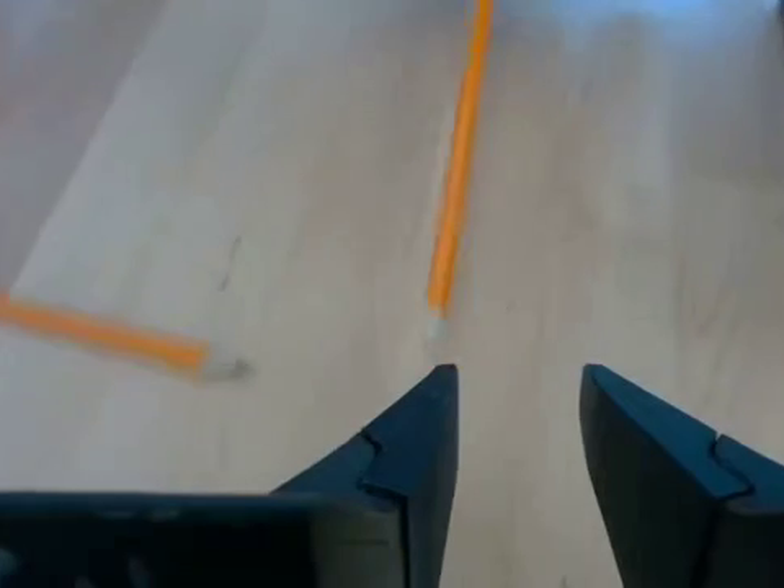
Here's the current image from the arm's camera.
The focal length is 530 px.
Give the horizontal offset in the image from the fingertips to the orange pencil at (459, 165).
left: 1.0 centimetres
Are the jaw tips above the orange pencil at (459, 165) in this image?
no
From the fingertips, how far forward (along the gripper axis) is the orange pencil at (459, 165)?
12.8 centimetres
